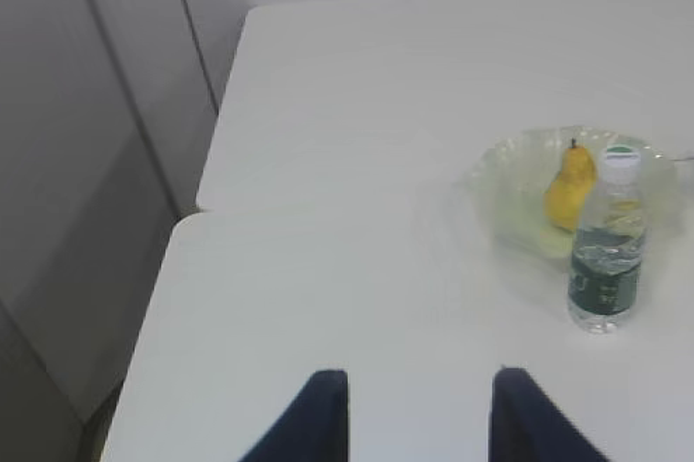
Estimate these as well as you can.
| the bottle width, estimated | 54 mm |
